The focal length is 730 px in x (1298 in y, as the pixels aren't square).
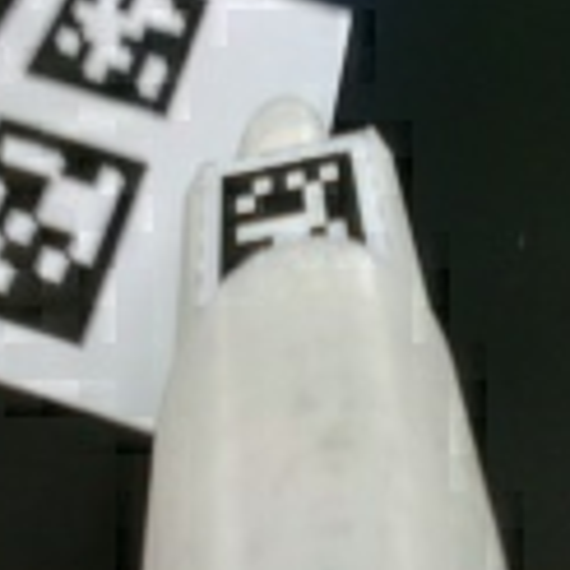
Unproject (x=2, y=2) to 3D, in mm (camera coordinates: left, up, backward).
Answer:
(85, 48, -225)

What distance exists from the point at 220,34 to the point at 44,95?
5.2 cm

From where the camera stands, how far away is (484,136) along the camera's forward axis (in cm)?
20.2

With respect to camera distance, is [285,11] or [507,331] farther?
[285,11]

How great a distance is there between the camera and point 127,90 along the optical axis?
0.207 meters

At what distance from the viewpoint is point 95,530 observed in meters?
0.139

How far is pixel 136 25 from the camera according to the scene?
222 millimetres

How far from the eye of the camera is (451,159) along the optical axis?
0.197 m

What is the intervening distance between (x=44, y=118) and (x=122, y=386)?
0.211ft

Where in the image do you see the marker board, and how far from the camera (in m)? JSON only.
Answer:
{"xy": [16, 127], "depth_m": 0.197}

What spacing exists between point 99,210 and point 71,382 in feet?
0.113

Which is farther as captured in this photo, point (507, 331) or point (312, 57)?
point (312, 57)

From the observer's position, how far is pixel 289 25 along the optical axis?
22.6cm

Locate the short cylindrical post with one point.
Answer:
[317,475]

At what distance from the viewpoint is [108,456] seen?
5.82 inches

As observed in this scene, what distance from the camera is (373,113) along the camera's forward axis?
0.677 ft

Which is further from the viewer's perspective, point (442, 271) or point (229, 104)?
point (229, 104)

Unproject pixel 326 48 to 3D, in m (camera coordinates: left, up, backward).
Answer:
(-0.013, 0.040, -0.221)
